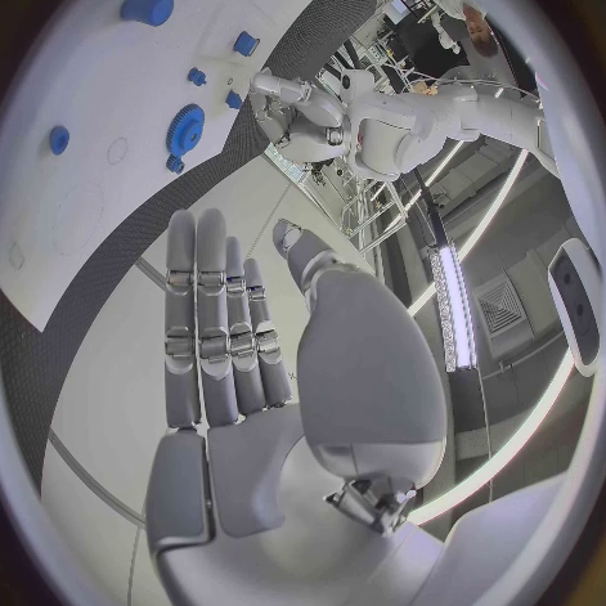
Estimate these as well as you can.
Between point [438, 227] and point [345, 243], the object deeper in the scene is point [345, 243].
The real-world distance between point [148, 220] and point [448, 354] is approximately 84 cm.
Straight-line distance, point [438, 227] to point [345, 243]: 69 cm.
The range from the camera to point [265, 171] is 102 cm.
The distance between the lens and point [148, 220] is 20 cm.
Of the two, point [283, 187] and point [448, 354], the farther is point [283, 187].
